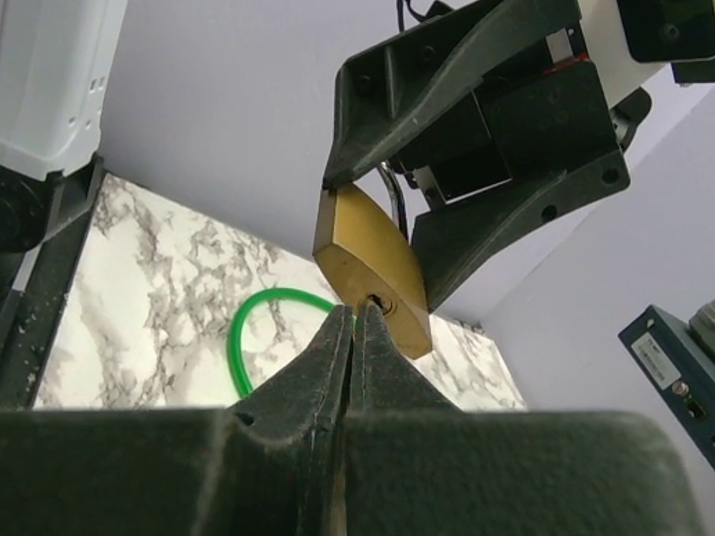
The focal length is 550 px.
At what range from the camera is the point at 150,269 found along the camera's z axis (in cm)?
58.6

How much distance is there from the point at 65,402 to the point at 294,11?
1.547 ft

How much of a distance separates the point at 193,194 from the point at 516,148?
592mm

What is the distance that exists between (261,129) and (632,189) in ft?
2.002

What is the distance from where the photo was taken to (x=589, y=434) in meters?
0.033

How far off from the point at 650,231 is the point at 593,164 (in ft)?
2.307

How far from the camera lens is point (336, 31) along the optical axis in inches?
25.46

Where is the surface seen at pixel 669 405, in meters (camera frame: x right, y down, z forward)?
(0.257, 0.113, 0.438)

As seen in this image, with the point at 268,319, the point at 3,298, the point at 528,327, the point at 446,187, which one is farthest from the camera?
the point at 528,327

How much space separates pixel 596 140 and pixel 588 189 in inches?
0.90

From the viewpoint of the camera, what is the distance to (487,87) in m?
0.238

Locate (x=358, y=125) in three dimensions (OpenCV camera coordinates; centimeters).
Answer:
(0.0, -5.5, 20.7)

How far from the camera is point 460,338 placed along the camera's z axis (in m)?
0.934

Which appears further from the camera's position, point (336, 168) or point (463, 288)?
point (463, 288)

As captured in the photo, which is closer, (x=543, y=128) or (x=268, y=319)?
(x=543, y=128)

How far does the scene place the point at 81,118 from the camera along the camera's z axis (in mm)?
357

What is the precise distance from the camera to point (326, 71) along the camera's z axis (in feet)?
2.217

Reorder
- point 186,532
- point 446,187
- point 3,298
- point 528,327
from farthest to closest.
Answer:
point 528,327 → point 3,298 → point 446,187 → point 186,532

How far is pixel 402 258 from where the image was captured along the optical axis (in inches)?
7.67

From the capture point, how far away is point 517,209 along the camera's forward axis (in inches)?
8.90

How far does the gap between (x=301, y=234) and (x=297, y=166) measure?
0.118 meters

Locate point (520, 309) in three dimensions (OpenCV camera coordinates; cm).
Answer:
(30.1, 7.6, 99.8)

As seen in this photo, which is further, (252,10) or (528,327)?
(528,327)
